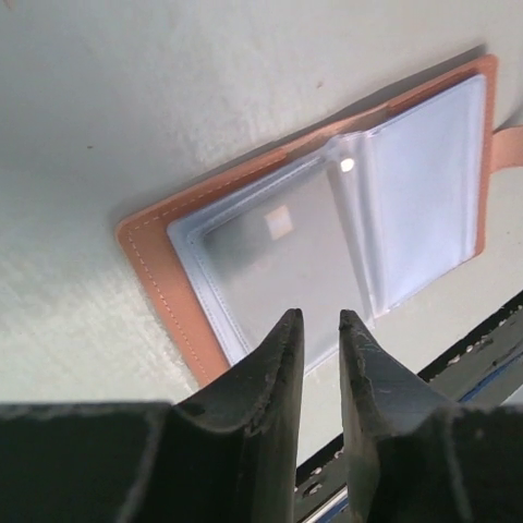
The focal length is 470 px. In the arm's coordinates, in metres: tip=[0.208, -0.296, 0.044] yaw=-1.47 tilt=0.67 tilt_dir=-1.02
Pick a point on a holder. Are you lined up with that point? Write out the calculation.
Holder: pixel (427, 185)
Where the gripper would land if lowered straight down: (263, 266)
Error right in the picture: about 0.077 m
Error up in the picture: about 0.014 m
Picture right, in the arm's axes = (cos(yaw), sin(yaw)) = (cos(-1.47), sin(-1.47)) = (0.101, -0.995)
Picture up, in the arm's axes = (-sin(yaw), cos(yaw)) = (0.995, 0.101)
Move = error right * picture right + error up * picture up = 0.077 * (0.101, -0.995) + 0.014 * (0.995, 0.101) = (0.022, -0.075) m
New position = tip + move = (0.208, -0.296) + (0.022, -0.075) = (0.230, -0.371) m
Length of the move = sqrt(0.022^2 + (-0.075)^2) = 0.078 m
Lined up (within 0.02 m)? 0.078 >= 0.02, so no
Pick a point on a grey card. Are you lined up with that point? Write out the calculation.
Grey card: pixel (269, 245)
Where the gripper would land if lowered straight down: (263, 266)
Error right in the picture: about 0.003 m
Error up in the picture: about 0.009 m
Picture right, in the arm's axes = (cos(yaw), sin(yaw)) = (cos(-1.47), sin(-1.47)) = (0.101, -0.995)
Picture up, in the arm's axes = (-sin(yaw), cos(yaw)) = (0.995, 0.101)
Move = error right * picture right + error up * picture up = 0.003 * (0.101, -0.995) + 0.009 * (0.995, 0.101) = (0.009, -0.002) m
New position = tip + move = (0.208, -0.296) + (0.009, -0.002) = (0.217, -0.298) m
Length of the move = sqrt(0.009^2 + (-0.002)^2) = 0.009 m
Lined up (within 0.02 m)? 0.009 < 0.02, so yes
